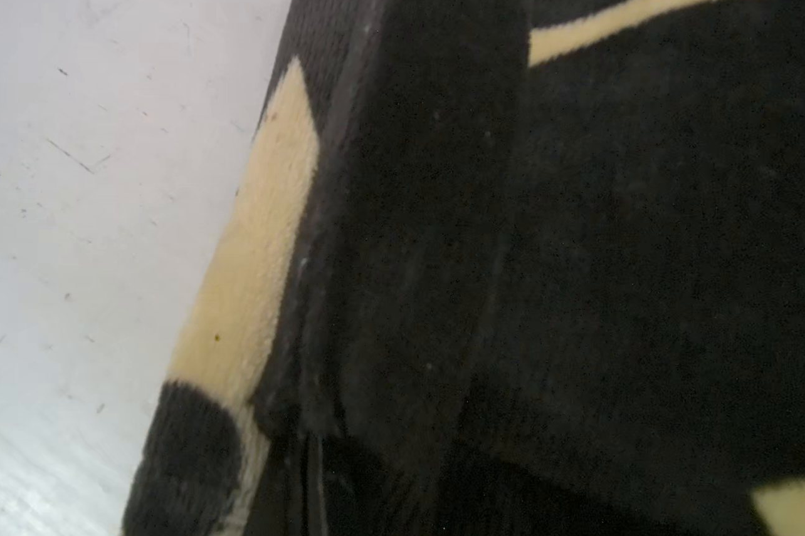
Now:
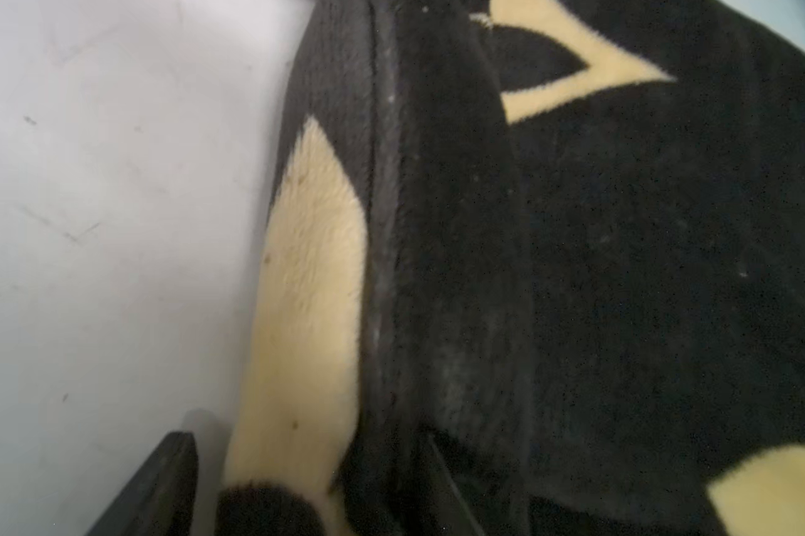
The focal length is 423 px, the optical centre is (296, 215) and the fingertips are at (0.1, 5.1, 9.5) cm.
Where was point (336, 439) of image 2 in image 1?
[258, 357]
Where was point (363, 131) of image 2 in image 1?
[334, 65]
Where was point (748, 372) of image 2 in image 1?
out of view
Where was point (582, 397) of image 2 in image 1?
[573, 360]
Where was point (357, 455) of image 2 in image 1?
[269, 376]
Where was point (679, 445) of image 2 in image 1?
[715, 437]
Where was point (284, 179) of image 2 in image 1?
[263, 118]
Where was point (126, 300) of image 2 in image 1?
[125, 222]
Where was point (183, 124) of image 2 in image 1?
[189, 72]
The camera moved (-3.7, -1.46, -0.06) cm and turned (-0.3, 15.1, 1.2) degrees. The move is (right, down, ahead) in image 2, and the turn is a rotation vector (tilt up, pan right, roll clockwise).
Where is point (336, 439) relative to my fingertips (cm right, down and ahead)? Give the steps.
Same point in image 1: (258, 357)
Lens distortion: small
Without the rotation = (258, 357) rotated by (0.3, -15.1, -1.2) degrees = (144, 365)
Disparity in x = 144 - 336 = -192 px
Pixels from centre = 144 - 296 = -152 px
Depth = (focal length * move right - pixels from centre * move ahead) / disparity = (423 * (-3.7) - (-152) * (-0.06)) / (-192) = (-1565.1 - 9.12) / (-192) = -1574.22 / (-192) = 8.2 cm
Right of the camera ≈ 0.8 cm
Down from the camera ≈ 4.1 cm
From the fingertips = (right, down, depth) - fingertips = (0.8, 4.1, 8.2) - (0.1, 5.1, 9.5) = (0.7, -1.0, -1.3) cm
Between the fingers? maybe
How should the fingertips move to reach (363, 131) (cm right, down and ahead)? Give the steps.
Same point in image 1: (334, 65)
Lens distortion: small
Without the rotation = (334, 65) rotated by (0.3, -15.1, -1.2) degrees = (218, 61)
Disparity in x = 218 - 363 = -145 px
Pixels from centre = 218 - 296 = -78 px
Depth = (focal length * move right - pixels from centre * move ahead) / disparity = (423 * (-3.7) - (-78) * (-0.06)) / (-145) = (-1565.1 - 4.68) / (-145) = -1569.78 / (-145) = 10.8 cm
Right of the camera = (x - centre x) * depth / focal length = (363 - 296) * 10.8 / 423 = 1.7 cm
Down from the camera = (y - centre y) * depth / focal length = (131 - 215) * 10.8 / 423 = -2.1 cm
From the fingertips = (right, down, depth) - fingertips = (1.7, -2.1, 10.8) - (0.1, 5.1, 9.5) = (1.6, -7.2, 1.3) cm
Between the fingers? no
